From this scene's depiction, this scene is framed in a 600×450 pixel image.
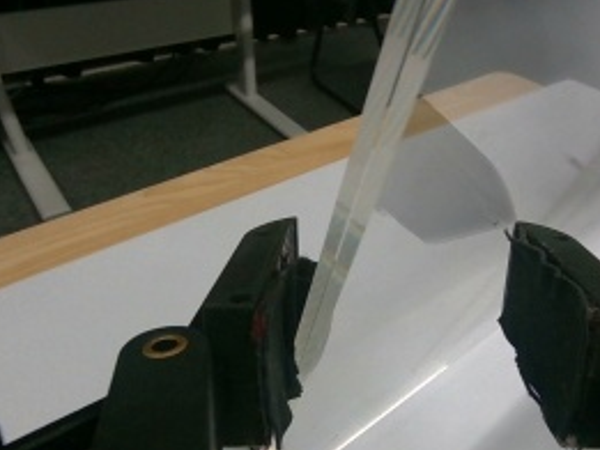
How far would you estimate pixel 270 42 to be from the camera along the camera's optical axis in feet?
8.101

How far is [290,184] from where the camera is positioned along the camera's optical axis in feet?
1.275

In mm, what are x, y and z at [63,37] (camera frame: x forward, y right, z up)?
(1567, -684, 546)

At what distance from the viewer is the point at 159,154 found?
64.81 inches

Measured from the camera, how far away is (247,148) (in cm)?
168.9

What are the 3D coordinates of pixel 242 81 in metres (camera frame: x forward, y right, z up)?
(1.920, -0.206, 0.533)

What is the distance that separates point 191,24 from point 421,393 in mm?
1787

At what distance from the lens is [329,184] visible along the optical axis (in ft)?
1.272

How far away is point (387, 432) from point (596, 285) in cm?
17.6

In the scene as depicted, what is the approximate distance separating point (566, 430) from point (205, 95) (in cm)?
202.5

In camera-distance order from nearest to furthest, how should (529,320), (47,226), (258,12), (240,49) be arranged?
(529,320) → (47,226) → (240,49) → (258,12)

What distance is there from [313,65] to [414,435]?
7.043 ft

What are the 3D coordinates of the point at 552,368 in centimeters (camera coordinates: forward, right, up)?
(7.9, 4.3, -2.4)

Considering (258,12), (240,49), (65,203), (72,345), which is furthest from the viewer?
(258,12)

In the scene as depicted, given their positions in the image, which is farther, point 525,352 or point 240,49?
point 240,49

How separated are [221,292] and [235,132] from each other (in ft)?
5.693

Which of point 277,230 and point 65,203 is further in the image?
point 65,203

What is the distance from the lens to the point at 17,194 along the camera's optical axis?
1.474m

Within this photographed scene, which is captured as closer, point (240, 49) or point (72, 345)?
point (72, 345)

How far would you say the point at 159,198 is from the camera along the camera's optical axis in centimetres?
40.0

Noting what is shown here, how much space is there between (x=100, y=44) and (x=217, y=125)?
42.2cm

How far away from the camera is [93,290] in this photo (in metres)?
0.301

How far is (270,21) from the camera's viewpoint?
2.400 meters
